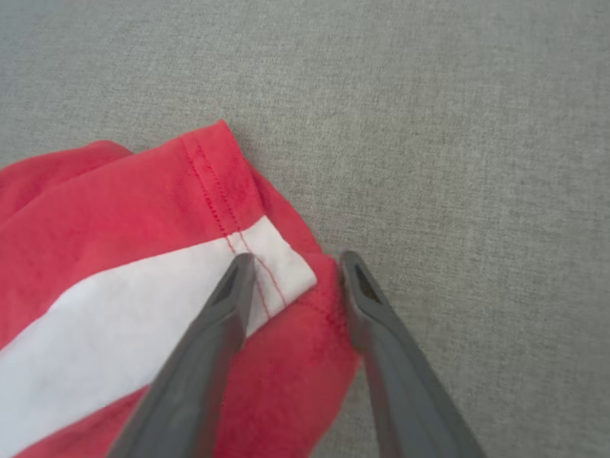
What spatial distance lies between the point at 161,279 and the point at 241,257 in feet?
0.112

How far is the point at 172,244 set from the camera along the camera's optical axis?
0.121 meters

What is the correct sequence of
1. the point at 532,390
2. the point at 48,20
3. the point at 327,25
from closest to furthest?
1. the point at 532,390
2. the point at 327,25
3. the point at 48,20

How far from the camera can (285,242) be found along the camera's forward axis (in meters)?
0.120

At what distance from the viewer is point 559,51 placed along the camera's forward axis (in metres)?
0.121

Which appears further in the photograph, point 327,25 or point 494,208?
point 327,25

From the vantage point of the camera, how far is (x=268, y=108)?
141mm

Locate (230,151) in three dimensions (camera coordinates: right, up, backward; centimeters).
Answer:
(-3.0, 3.2, -13.0)

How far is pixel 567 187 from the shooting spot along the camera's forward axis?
0.106m

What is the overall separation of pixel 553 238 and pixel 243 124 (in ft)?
0.420

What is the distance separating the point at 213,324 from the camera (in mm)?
77

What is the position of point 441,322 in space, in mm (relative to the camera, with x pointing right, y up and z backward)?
(47, -32, -104)

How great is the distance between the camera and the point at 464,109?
12.2 cm

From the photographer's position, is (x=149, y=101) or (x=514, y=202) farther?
(x=149, y=101)

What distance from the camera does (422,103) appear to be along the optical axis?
0.413ft

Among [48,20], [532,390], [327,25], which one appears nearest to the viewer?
[532,390]

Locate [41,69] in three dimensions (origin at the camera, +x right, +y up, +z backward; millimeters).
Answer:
(-153, 93, -182)

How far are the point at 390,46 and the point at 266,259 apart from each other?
0.345 ft

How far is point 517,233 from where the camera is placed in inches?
4.15

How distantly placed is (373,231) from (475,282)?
3.9 cm

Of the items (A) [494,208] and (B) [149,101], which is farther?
(B) [149,101]

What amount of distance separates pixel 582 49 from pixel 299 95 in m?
0.113

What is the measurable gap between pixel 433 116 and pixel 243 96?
0.271ft
